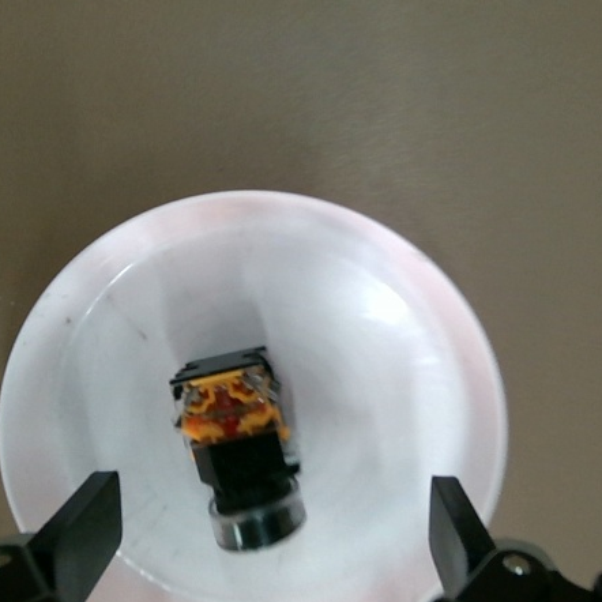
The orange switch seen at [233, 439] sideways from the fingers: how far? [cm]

1.7 cm to the left

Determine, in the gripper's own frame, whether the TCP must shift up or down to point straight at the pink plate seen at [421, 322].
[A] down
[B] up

[B]

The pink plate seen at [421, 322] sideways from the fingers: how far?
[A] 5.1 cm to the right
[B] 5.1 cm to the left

[A]

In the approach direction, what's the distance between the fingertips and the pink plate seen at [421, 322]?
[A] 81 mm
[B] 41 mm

[B]

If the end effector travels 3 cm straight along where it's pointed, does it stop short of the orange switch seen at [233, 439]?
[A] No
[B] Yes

[A]

